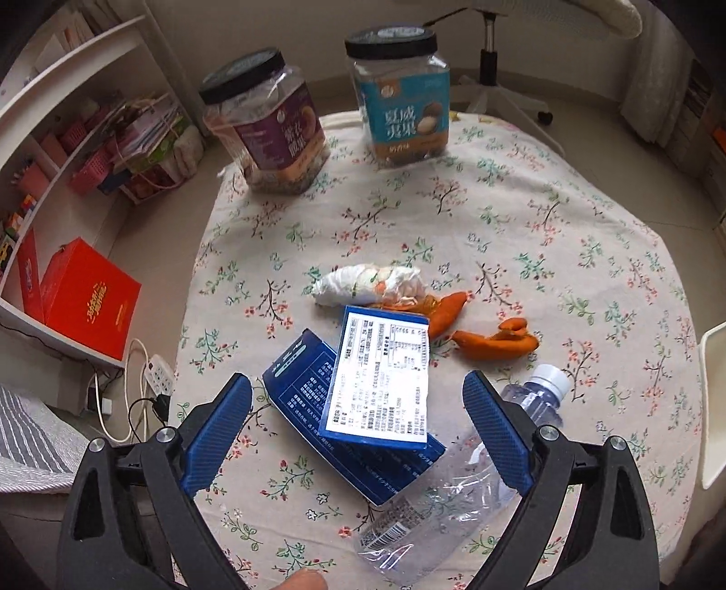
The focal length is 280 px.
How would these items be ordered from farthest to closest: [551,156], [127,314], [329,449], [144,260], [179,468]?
[144,260]
[127,314]
[551,156]
[329,449]
[179,468]

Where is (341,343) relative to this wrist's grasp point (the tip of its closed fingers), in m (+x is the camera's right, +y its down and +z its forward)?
(-0.009, -0.010, 0.031)

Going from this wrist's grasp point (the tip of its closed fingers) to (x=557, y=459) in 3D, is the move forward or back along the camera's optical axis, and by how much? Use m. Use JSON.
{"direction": "back", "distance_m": 0.078}

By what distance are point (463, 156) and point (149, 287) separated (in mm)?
874

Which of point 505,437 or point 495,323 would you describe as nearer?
point 505,437

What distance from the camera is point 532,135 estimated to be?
55.9 centimetres

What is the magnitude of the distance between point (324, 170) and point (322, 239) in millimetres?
107

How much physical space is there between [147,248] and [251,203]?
76.0 centimetres

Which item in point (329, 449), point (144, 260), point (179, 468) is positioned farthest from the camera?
point (144, 260)

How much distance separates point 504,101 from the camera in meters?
0.556

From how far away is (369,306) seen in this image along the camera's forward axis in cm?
21.3

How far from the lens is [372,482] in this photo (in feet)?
0.470

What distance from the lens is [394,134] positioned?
25.9cm

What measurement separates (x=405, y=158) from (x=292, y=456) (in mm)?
323

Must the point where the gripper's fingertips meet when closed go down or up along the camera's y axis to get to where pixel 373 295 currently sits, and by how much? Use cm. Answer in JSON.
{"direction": "up", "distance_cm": 3.8}

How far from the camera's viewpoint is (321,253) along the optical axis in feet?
0.887

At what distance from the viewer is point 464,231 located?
251 mm

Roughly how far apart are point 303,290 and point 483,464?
21.3 centimetres

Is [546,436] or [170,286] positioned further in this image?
[170,286]

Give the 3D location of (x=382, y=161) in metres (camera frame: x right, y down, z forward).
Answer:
(0.030, -0.163, 0.300)

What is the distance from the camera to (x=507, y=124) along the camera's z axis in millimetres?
319

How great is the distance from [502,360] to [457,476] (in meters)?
0.097

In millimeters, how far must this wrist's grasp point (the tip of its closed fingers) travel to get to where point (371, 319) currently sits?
54

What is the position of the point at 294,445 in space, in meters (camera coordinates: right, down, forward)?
(-0.050, 0.116, 0.198)

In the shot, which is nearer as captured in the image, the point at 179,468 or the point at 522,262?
the point at 179,468

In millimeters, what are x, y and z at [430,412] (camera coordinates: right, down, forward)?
(55, 84, 192)

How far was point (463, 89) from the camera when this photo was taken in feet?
1.973
